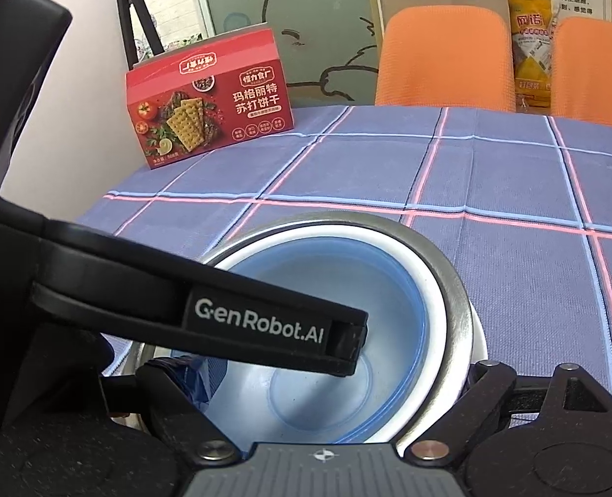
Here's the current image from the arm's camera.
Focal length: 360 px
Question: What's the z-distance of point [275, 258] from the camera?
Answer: Approximately 16.2 cm.

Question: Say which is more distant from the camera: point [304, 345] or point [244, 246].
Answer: Point [244, 246].

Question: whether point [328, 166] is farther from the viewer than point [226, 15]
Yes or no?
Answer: No.

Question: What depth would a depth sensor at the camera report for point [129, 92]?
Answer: Approximately 45.9 cm.

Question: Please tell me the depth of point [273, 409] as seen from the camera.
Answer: Approximately 14.1 cm.

